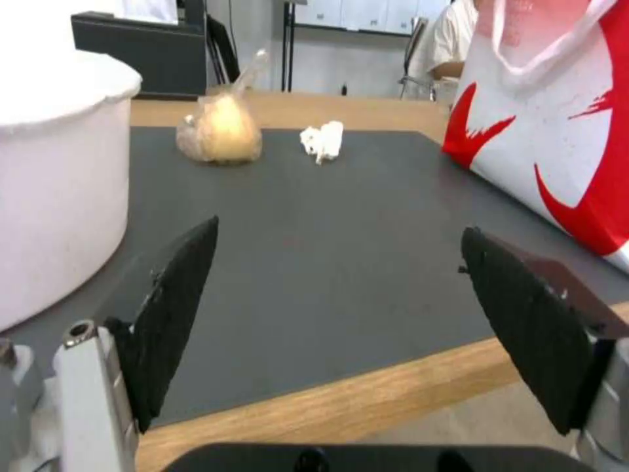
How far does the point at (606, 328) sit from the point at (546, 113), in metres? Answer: 0.317 metres
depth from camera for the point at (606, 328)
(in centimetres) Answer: 7.4 centimetres
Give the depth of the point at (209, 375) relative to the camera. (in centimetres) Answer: 17.4 centimetres
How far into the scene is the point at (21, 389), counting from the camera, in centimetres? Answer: 6.9 centimetres
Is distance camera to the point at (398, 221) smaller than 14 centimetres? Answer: No
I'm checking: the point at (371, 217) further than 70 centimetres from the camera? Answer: No
